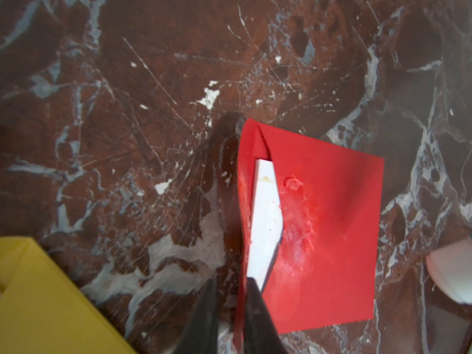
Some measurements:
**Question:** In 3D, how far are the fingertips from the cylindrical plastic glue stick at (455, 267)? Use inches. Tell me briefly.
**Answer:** Looks like 3.8 inches.

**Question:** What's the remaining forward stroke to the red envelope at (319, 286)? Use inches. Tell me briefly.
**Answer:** About 0.7 inches.

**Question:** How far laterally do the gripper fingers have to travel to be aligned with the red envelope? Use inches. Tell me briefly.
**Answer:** About 2.1 inches right, I think.

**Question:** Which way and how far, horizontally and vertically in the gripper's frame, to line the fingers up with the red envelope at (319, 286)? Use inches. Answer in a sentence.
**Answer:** It's 2.1 inches right and 0.9 inches down.

